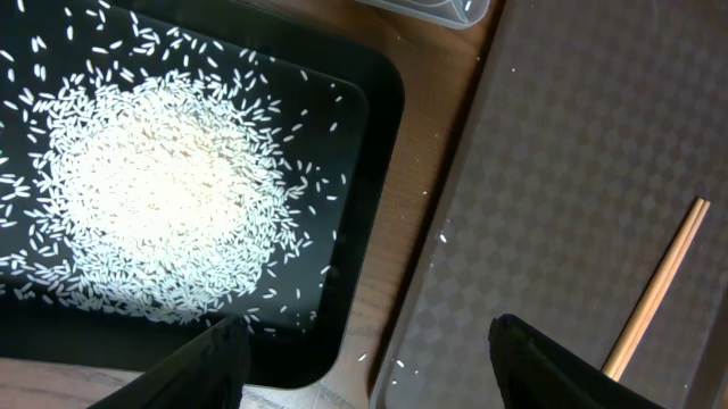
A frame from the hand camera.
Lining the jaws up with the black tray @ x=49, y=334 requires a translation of 0.167 meters left and 0.074 meters down.
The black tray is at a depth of 0.193 meters.
